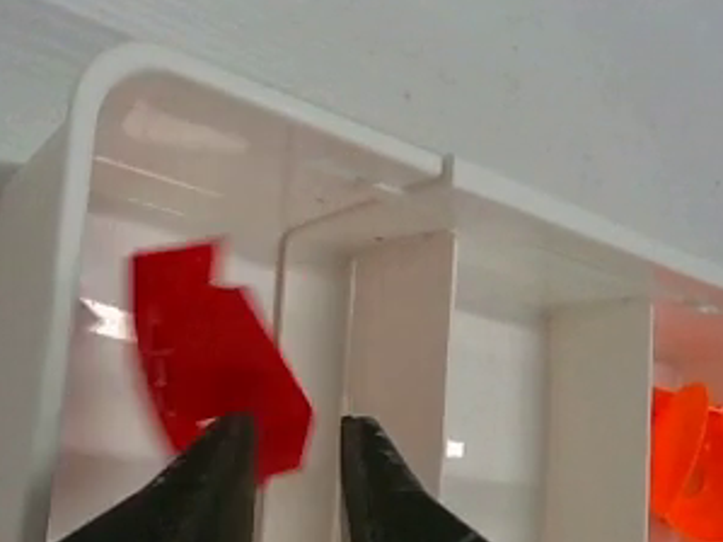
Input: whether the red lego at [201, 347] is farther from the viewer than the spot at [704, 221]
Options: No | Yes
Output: No
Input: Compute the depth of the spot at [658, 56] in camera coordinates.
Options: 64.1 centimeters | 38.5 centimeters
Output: 38.5 centimeters
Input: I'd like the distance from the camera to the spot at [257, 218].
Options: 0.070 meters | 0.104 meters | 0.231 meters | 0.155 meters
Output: 0.231 meters
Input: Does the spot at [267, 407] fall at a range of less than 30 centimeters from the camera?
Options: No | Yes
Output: Yes
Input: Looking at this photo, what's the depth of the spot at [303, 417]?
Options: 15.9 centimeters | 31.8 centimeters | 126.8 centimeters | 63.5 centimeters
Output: 15.9 centimeters
